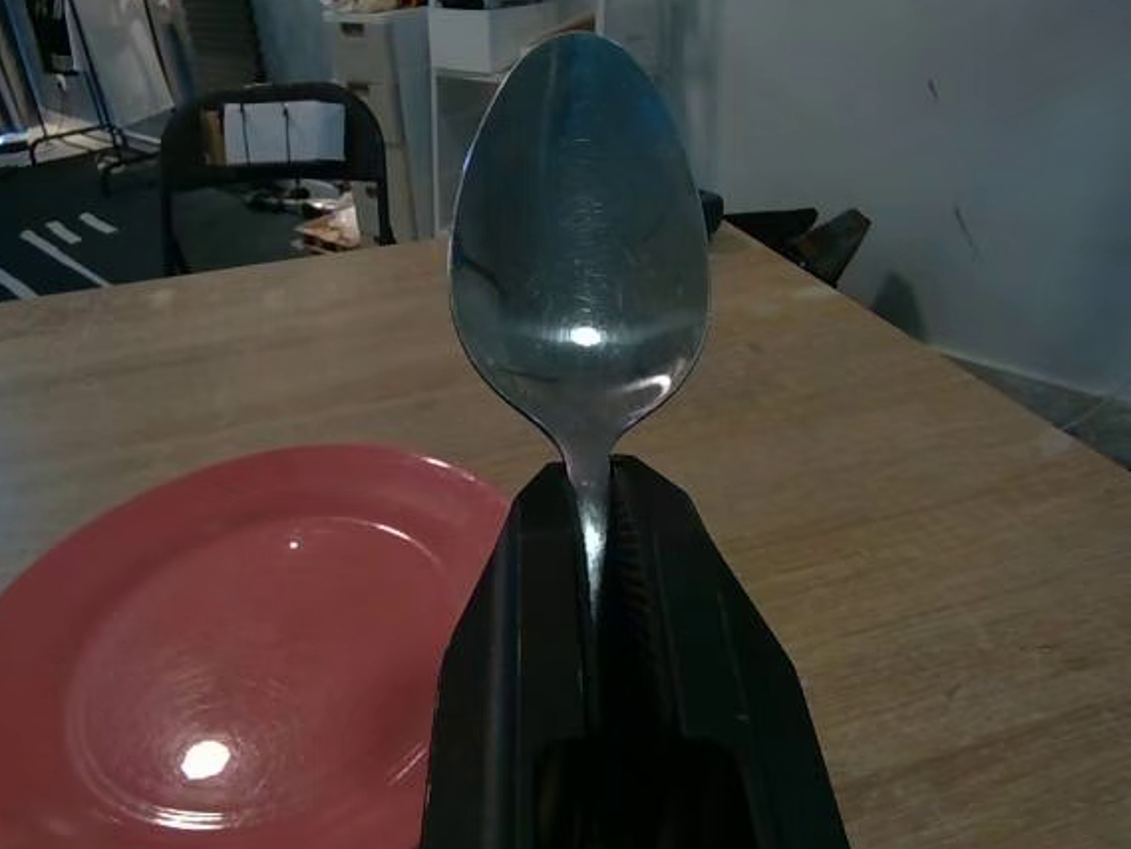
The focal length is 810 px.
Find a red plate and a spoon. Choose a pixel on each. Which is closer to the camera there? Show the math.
Red plate: pixel (217, 680), depth ≈ 27.8 cm
Spoon: pixel (577, 261), depth ≈ 12.2 cm
Depths: 12.2 < 27.8
Closer: spoon
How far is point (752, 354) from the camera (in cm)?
47.4
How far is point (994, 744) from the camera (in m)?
0.24
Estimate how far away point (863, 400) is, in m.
0.42
